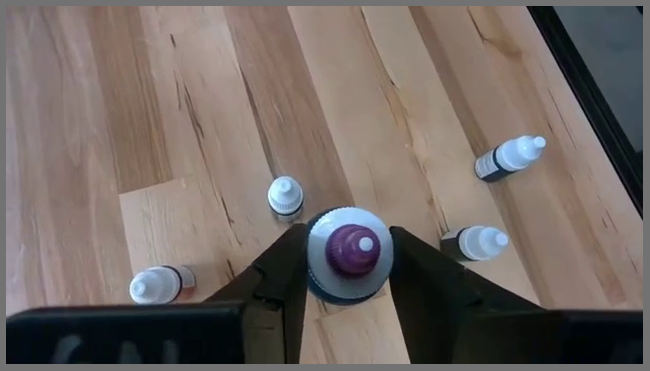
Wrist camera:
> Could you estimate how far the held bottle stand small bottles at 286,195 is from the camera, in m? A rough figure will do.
0.15m
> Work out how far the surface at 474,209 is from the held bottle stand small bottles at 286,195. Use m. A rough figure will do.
0.12m
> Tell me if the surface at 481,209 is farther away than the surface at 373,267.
Yes
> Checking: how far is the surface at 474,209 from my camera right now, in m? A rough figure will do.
0.20m
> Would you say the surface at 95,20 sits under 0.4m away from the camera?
Yes
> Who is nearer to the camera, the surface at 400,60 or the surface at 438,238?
The surface at 438,238
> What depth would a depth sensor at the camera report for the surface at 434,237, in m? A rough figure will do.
0.20m
